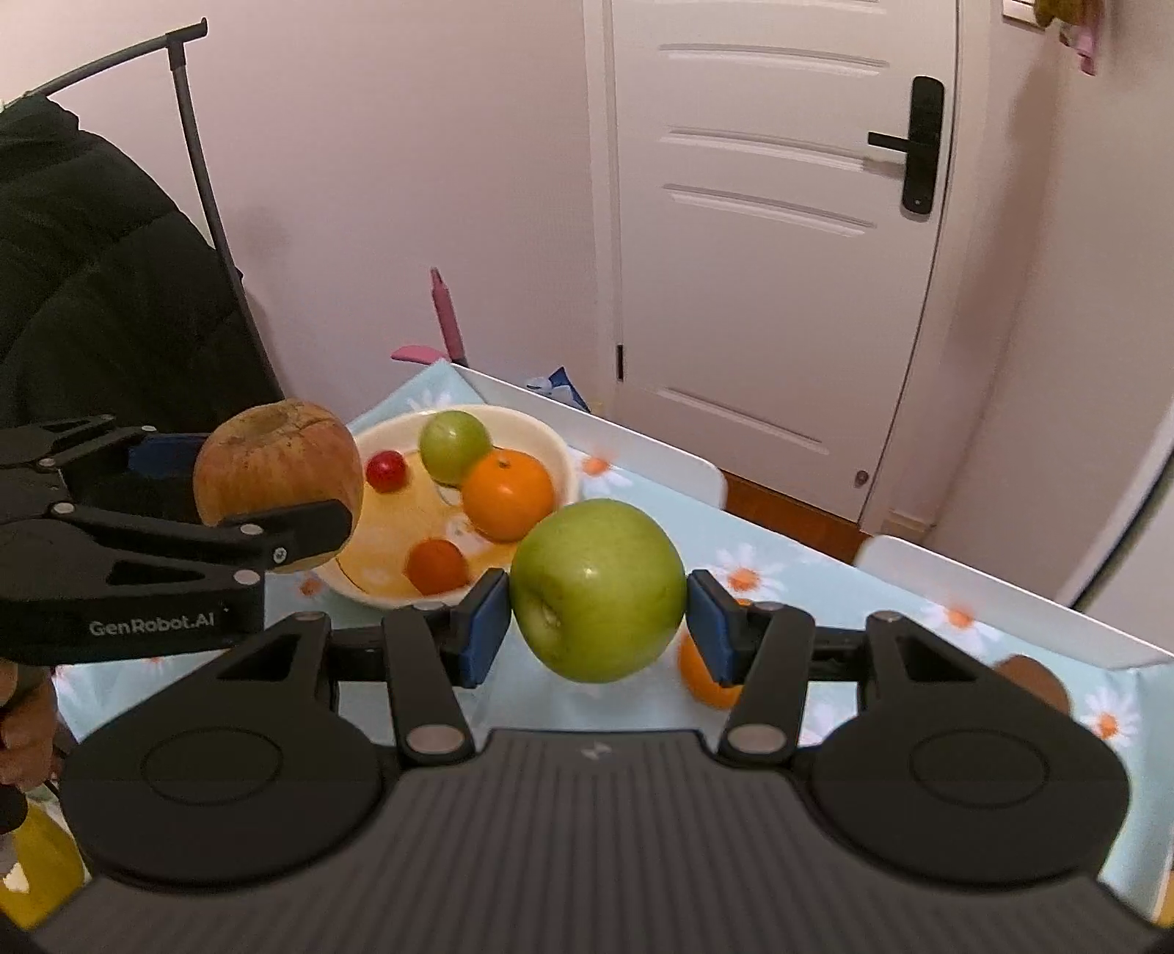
Estimate depth: the green apple seen at <596, 577>. I need it in millimetres. Digits only.
121
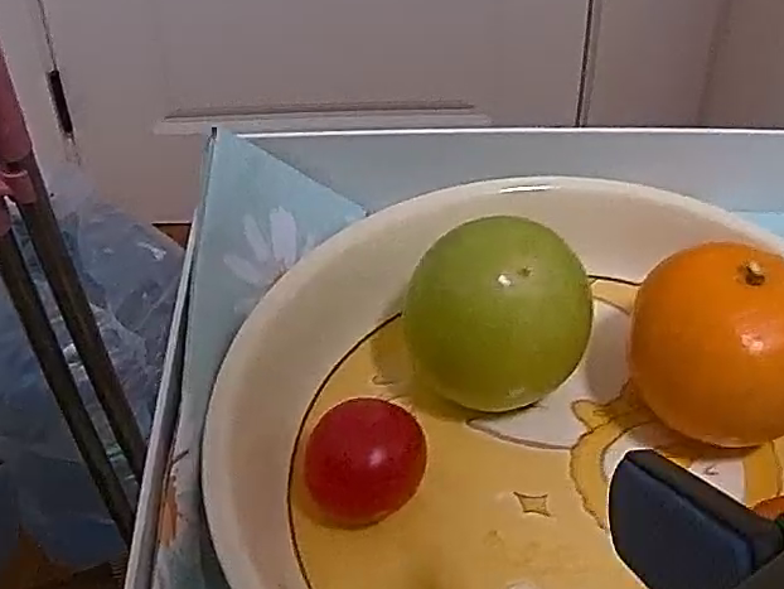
Estimate depth: the small red fruit seen at <368, 450>. I need it in millimetres. Digits only.
229
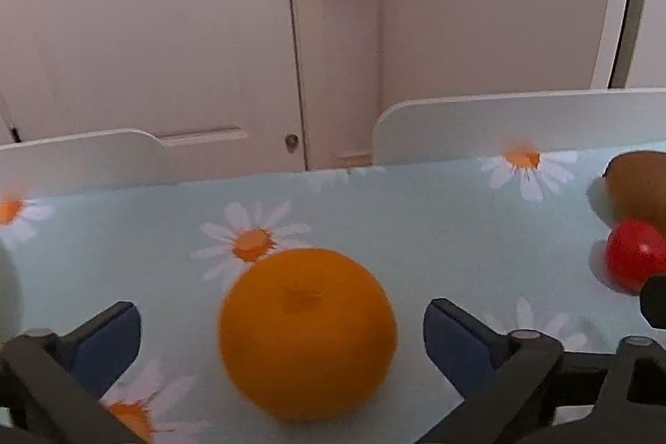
Estimate depth: the daisy-print cloth seen at <505, 236>. I need it in millimetres. Digits only.
220
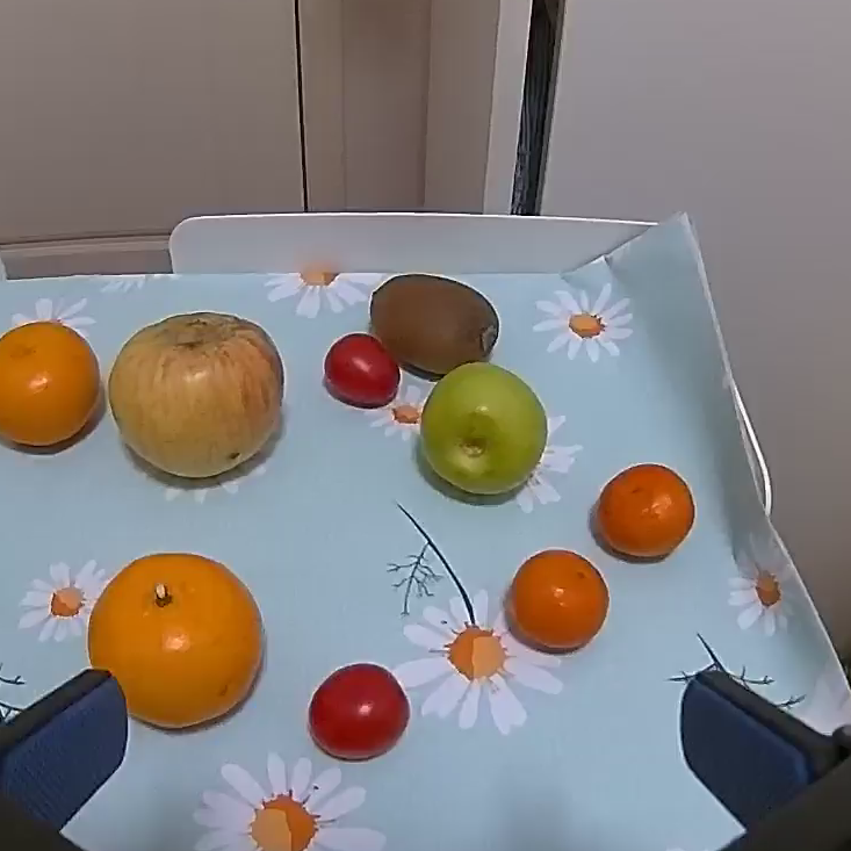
Estimate depth: the daisy-print cloth seen at <538, 785>. I need it in millimetres. Digits only.
278
